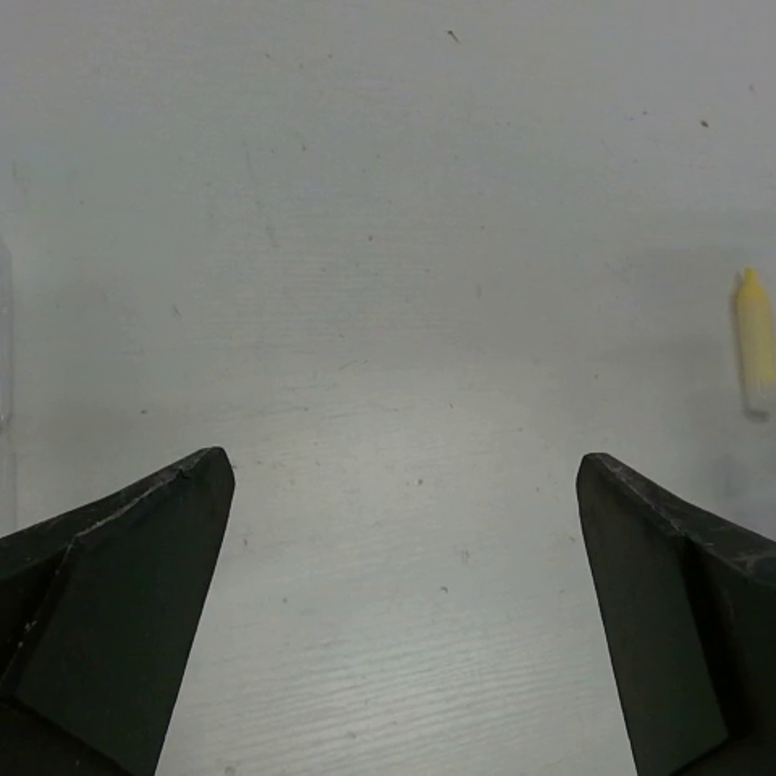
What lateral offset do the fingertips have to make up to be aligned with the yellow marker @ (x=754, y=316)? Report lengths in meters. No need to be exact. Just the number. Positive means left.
-0.23

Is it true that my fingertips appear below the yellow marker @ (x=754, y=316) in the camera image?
yes

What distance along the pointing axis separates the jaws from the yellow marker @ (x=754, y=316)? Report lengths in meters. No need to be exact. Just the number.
0.24

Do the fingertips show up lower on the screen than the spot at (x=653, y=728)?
no

